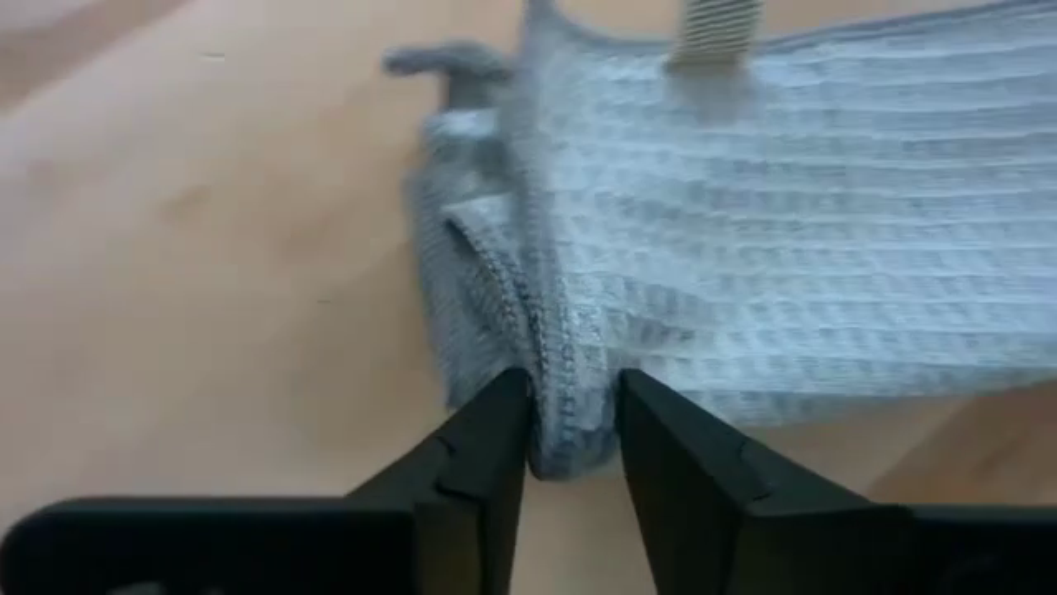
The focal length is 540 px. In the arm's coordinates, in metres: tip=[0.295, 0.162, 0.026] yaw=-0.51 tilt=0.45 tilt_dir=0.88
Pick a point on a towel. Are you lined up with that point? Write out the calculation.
Towel: at (753, 223)
Going straight down, the gripper lands at: (581, 396)
Gap right in the image ≈ 0.051 m
Gap up in the image ≈ 0.044 m
Image right, in the arm's axes = (cos(yaw), sin(yaw)) = (cos(-0.51), sin(-0.51)) = (0.873, -0.488)
Image up, in the arm's axes = (-sin(yaw), cos(yaw)) = (0.488, 0.873)
Move = gap right · image right + gap up · image up = 0.051 · (0.873, -0.488) + 0.044 · (0.488, 0.873) = (0.066, 0.014) m
New position = tip + move = (0.295, 0.162) + (0.066, 0.014) = (0.361, 0.176) m
Distance to move = √(0.066² + 0.014²) = 0.067 m
Lined up (within 0.02 m)? 0.067 ≥ 0.02, so no
